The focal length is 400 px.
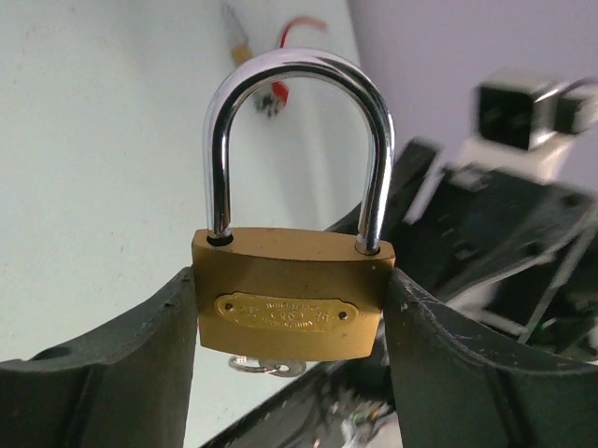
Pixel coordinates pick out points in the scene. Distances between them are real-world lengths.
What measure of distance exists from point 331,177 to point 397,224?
0.444 m

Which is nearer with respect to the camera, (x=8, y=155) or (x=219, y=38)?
(x=8, y=155)

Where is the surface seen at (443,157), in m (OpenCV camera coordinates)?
(0.295, -0.136, 0.816)

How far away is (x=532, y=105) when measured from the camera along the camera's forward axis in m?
0.227

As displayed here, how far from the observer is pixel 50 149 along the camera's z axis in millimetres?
350

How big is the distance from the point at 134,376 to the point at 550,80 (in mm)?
261

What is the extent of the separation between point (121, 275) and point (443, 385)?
35.9 centimetres

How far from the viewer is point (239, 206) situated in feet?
1.684

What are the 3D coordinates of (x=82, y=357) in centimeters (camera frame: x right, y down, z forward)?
(-3.7, 2.3, 6.8)

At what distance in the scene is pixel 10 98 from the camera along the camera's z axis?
0.332 meters

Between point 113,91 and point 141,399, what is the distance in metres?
0.397

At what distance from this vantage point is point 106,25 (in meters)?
0.408

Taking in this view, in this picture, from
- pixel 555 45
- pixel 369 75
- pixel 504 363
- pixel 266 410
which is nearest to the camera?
pixel 504 363

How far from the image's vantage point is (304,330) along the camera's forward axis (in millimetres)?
138

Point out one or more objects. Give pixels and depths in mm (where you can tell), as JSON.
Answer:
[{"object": "brass padlock", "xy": [291, 294], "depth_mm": 131}, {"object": "key", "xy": [270, 366]}]

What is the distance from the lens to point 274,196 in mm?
568

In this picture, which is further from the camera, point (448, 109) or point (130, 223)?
point (448, 109)

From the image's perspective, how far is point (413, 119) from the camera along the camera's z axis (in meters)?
0.840
